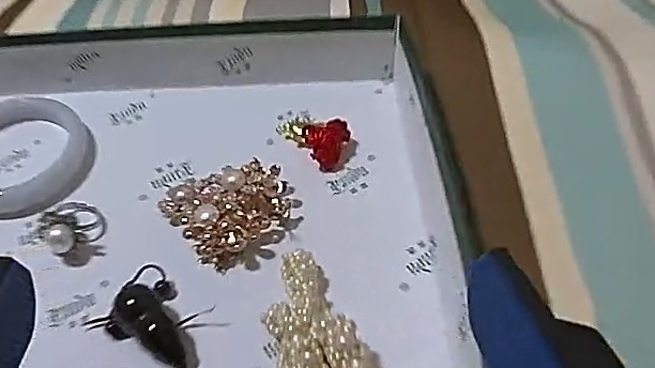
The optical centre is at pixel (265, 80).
Prompt: Output the position of the gold pearl brooch relative to the camera: x, y, z in inches, axes x right, y down, z forward.
Response: (-0.3, 1.7, 9.4)

Prompt: In inches, what is the displacement from the camera's optical center to the small red charm? Use the axes x right, y down, z forward.
Response: (1.2, 0.7, 10.3)

